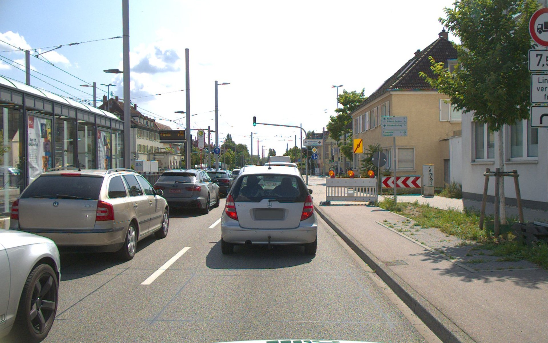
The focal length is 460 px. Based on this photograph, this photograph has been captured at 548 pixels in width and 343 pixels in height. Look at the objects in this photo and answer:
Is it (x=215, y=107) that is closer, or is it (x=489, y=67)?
(x=489, y=67)

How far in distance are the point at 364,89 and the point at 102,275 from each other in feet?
132

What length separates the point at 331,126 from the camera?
4529 cm

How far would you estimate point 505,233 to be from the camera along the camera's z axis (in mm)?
8897

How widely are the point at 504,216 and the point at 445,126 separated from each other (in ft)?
62.0

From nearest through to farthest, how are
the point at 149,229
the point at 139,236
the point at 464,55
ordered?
the point at 139,236, the point at 149,229, the point at 464,55

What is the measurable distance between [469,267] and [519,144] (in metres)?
11.5

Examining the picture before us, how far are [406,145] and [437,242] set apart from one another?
2128 centimetres

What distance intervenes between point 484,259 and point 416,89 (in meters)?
23.4

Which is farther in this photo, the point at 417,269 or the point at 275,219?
the point at 275,219

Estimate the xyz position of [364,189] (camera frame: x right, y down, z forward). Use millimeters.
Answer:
(3549, 805, 18914)

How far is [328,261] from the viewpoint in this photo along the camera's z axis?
803 cm

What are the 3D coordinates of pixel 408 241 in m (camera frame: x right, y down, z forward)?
(2.52, 1.35, 8.93)

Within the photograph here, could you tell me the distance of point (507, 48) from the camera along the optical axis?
360 inches

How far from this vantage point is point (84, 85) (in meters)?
41.3

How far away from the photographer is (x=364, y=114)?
3732 centimetres

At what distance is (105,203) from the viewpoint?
22.8 feet

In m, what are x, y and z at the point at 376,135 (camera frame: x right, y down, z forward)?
(7.06, -2.28, 33.30)

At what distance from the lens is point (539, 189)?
14473mm

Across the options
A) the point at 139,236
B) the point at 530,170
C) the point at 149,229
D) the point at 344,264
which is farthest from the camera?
the point at 530,170

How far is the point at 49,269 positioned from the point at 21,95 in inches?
290

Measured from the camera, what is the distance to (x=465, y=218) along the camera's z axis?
1150 cm

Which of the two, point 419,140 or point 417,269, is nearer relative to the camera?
point 417,269
